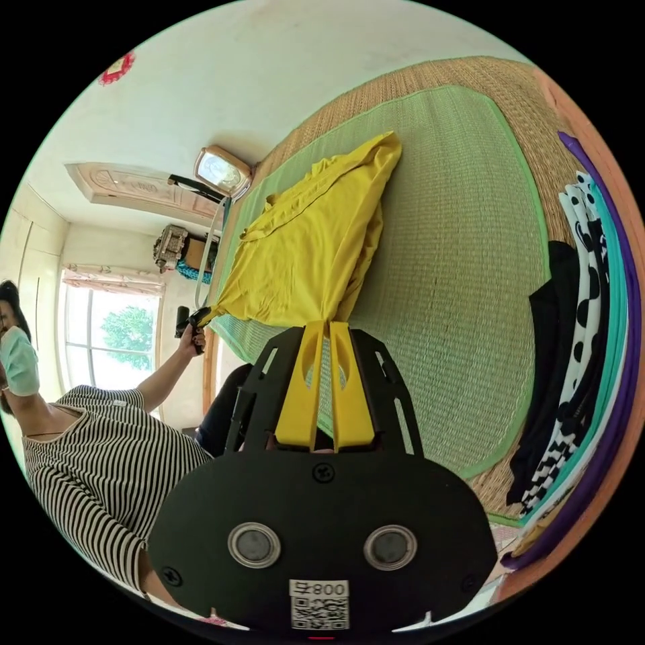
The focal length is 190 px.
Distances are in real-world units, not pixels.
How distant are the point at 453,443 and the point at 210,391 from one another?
3.73m

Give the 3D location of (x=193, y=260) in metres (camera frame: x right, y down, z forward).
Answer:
(-1.705, -0.876, 1.984)

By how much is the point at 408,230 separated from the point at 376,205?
0.06 meters

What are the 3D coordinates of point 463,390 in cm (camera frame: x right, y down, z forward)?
(14.0, 6.3, 15.5)

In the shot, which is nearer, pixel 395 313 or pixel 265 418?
pixel 265 418

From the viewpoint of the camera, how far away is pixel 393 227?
0.759 ft

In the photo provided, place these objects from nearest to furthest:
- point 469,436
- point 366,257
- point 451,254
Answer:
point 469,436, point 451,254, point 366,257

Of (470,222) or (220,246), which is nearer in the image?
(470,222)

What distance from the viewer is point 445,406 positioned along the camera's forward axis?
0.17 m

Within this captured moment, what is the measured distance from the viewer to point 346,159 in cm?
28.1

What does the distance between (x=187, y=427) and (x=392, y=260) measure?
4.26 metres

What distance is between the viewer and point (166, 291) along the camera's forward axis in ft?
7.40

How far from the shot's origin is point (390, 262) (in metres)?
0.23

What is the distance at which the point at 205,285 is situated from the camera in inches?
102.96

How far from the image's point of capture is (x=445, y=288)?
181 millimetres

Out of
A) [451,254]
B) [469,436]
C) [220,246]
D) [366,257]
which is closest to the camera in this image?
[469,436]

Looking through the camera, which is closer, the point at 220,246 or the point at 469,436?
the point at 469,436

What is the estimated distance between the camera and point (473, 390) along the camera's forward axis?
0.15 meters

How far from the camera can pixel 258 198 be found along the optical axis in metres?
0.66

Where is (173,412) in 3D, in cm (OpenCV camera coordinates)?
(-278.1, 152.6, 257.8)

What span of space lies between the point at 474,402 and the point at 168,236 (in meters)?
2.73

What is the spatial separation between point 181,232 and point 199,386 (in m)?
2.58

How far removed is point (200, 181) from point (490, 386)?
1553 mm
